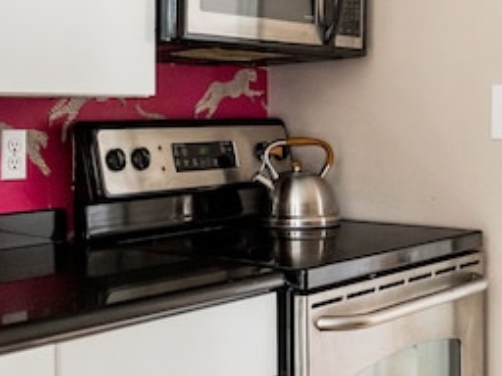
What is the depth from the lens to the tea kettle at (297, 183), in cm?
224.6
